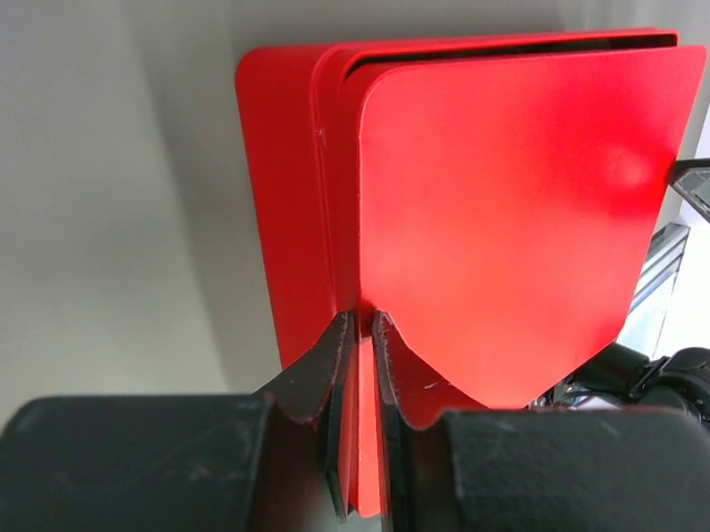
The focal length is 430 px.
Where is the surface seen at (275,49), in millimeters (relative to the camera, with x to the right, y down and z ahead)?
(-30, -77, 152)

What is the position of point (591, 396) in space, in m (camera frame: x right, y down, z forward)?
(0.244, 0.137, 0.454)

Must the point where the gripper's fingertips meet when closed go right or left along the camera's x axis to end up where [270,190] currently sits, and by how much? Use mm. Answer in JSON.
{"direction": "left", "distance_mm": 36}

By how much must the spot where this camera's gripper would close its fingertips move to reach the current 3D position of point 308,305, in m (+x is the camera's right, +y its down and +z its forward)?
(-0.021, -0.004, 0.023)

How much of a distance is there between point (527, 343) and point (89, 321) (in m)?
0.20

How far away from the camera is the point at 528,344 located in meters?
0.23

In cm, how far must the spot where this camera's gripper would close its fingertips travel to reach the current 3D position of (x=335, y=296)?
1.4

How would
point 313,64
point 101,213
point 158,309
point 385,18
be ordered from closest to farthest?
point 313,64 < point 101,213 < point 158,309 < point 385,18

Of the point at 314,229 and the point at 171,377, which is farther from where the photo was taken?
the point at 171,377

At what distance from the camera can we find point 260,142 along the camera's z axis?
0.16 meters

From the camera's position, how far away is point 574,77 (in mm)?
167

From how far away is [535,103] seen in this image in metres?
0.16

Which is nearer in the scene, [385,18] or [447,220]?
[447,220]

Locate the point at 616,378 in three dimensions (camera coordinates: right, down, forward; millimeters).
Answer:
(257, 112, 431)

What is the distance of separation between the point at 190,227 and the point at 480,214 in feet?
0.37

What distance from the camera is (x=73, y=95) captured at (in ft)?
0.44

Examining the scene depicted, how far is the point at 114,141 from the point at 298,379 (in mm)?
111

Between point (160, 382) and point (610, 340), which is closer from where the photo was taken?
point (160, 382)

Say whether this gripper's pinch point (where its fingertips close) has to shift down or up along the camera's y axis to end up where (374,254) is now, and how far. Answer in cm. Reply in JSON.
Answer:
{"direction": "up", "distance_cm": 2.3}

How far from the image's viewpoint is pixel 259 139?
161 mm

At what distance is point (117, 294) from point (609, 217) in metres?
0.24

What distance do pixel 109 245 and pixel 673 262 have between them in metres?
0.73

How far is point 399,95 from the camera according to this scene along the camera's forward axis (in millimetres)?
122

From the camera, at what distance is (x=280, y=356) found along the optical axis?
0.721ft

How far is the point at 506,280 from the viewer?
19.3 centimetres

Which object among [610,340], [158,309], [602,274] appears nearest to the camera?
[158,309]
